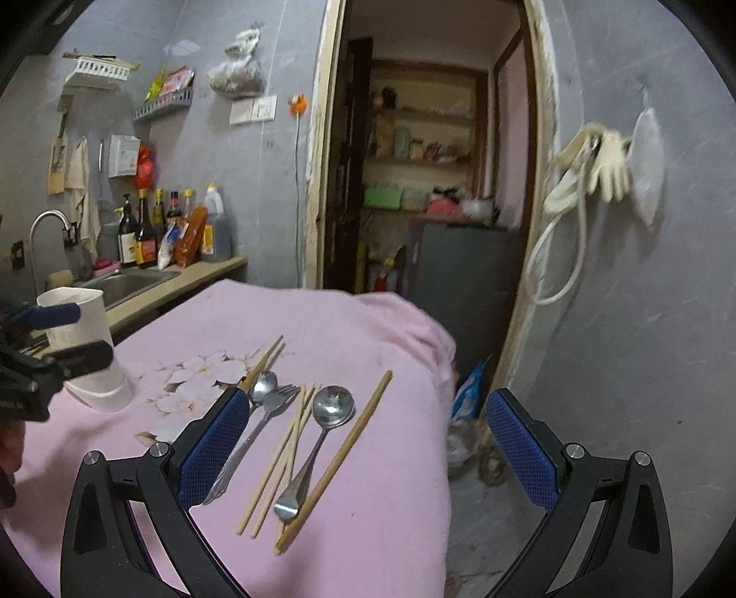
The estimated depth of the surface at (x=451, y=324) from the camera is 49.8 inches.
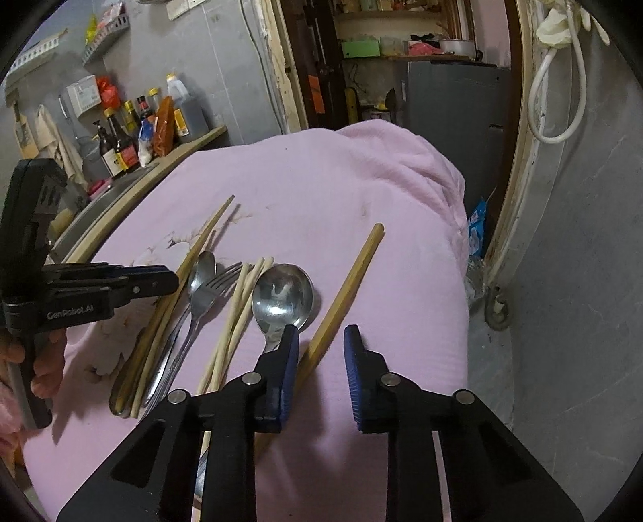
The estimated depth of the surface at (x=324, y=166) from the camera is 10.8 inches.
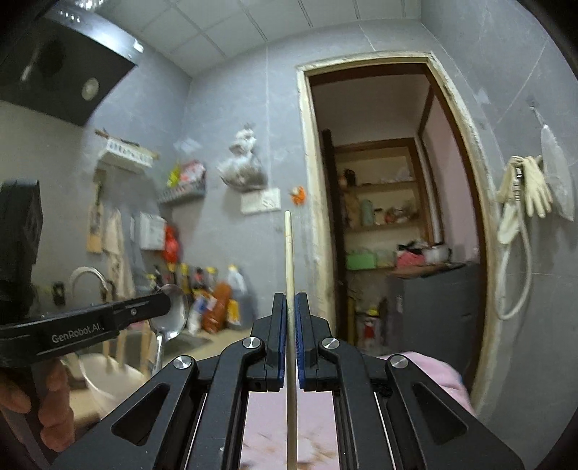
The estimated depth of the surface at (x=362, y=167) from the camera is 82.0 inches.
